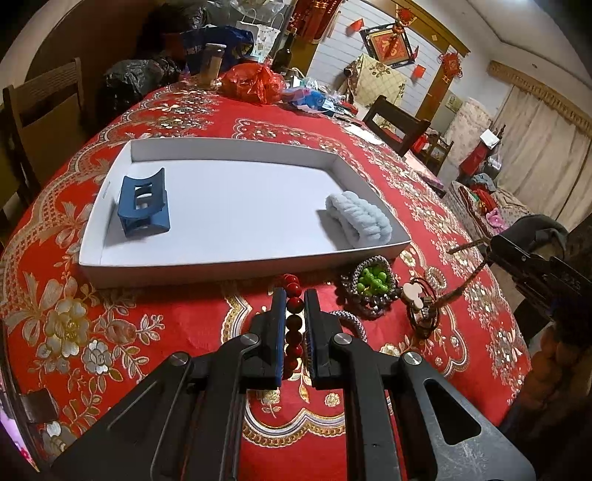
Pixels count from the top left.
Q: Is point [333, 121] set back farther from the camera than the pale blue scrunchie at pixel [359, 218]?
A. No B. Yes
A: B. Yes
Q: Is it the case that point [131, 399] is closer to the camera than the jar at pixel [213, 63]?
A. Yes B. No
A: A. Yes
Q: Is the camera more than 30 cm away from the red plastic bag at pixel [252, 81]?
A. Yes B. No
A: A. Yes
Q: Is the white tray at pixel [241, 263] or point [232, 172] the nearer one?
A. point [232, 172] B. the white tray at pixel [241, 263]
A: B. the white tray at pixel [241, 263]
